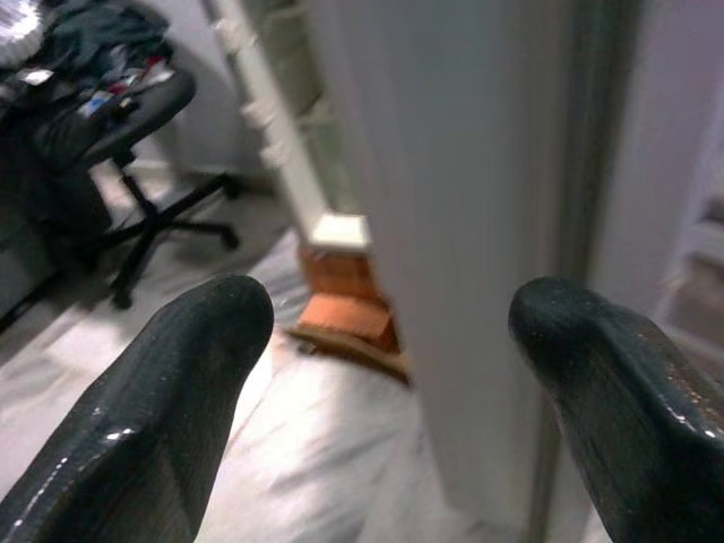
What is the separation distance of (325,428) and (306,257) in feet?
1.14

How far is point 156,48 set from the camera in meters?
1.15

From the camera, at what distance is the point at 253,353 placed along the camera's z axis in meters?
0.09

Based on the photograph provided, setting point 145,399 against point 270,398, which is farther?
point 270,398

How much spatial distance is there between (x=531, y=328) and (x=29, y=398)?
1344 mm

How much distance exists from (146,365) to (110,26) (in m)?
1.35

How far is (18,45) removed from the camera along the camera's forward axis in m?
1.00

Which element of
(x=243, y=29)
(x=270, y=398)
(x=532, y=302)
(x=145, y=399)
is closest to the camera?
(x=145, y=399)

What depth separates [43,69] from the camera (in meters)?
1.00

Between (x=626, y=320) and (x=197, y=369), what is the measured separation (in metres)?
0.07

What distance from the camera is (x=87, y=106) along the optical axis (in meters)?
1.01

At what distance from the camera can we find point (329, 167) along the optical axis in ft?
2.88

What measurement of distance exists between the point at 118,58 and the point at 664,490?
134.0 centimetres

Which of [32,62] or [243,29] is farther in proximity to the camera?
[32,62]

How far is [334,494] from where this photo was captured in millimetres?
805

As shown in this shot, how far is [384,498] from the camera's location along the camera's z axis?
30.94 inches

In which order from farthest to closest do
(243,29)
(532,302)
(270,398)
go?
(270,398)
(243,29)
(532,302)

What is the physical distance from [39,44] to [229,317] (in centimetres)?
129.4

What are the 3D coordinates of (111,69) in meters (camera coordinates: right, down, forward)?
(-0.610, -0.489, 1.101)

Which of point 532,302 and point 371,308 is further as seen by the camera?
point 371,308

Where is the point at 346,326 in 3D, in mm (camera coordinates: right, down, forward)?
(-37, 113, 957)

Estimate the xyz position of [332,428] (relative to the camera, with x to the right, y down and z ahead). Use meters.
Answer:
(-0.062, 0.299, 0.881)

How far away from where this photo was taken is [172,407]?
0.06 meters
